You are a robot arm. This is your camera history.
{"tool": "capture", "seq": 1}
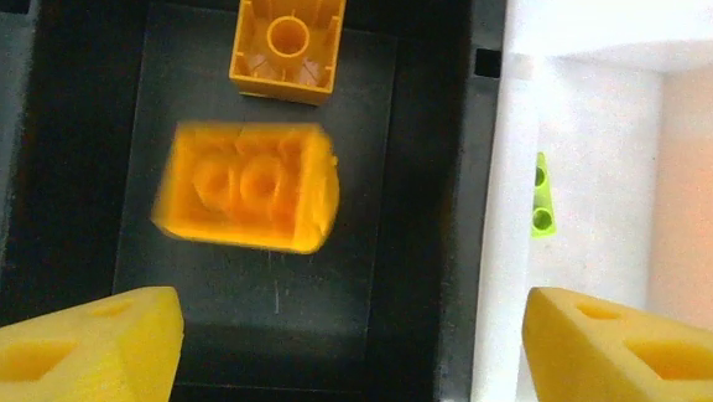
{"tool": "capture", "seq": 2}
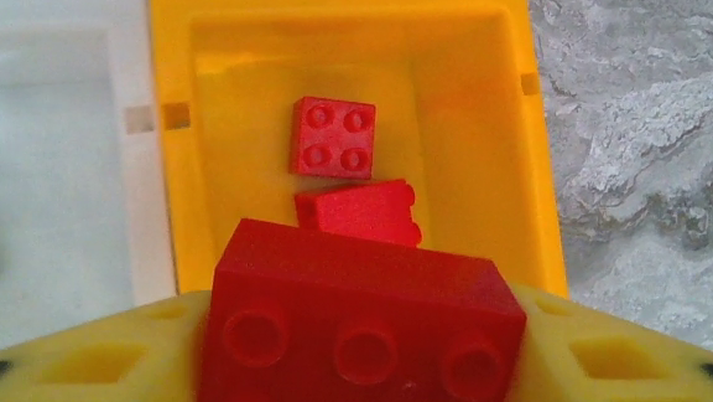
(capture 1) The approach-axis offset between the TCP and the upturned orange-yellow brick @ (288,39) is 85 mm.
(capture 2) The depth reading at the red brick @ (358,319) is 70 mm.
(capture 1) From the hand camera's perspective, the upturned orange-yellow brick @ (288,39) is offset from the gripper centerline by 31 mm up.
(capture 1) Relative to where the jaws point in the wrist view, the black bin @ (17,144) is 23 mm up.
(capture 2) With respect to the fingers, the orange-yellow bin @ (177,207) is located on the left.
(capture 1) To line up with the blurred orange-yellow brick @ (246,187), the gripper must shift left.
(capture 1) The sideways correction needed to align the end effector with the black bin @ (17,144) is 75 mm left.
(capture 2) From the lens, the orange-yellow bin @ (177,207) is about 127 mm away.
